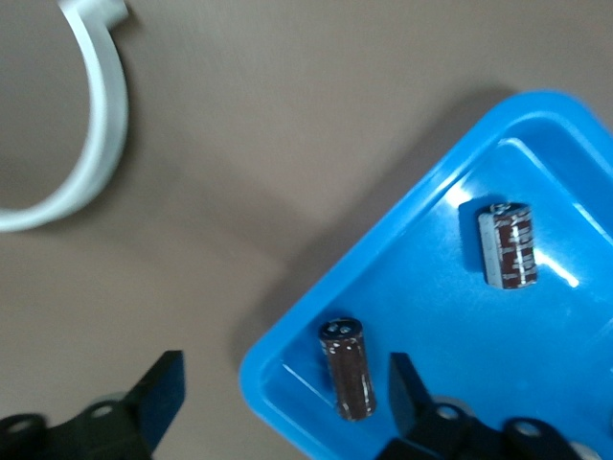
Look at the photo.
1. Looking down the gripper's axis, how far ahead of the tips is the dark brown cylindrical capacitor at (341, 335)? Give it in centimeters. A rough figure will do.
7
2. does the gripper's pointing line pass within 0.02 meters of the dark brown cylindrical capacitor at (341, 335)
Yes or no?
No
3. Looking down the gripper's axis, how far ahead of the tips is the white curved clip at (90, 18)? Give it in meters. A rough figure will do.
0.05
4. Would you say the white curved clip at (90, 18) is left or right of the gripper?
left
